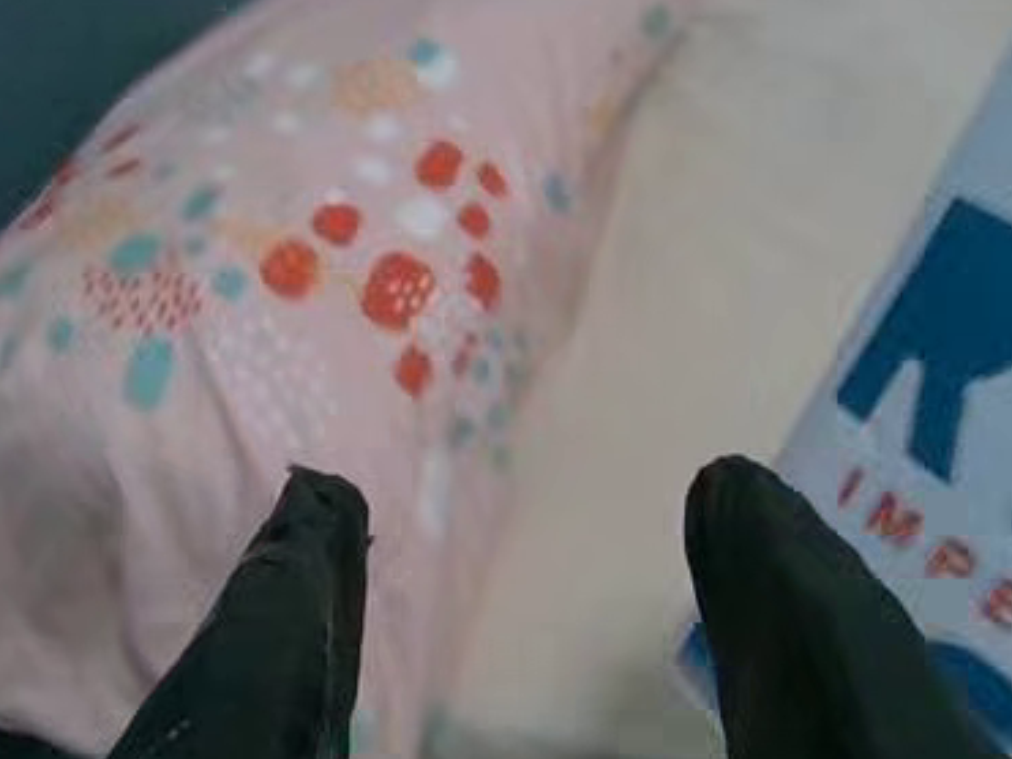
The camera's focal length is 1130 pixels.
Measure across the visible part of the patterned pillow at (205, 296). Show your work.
Actual size ≈ 29.3 cm
Endpoints: (12, 227), (515, 409)
Apparent size = √((515 − 12)² + (409 − 227)²) = 535 px
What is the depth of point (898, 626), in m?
0.08
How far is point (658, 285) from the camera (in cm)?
67.1
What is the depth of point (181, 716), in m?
0.07
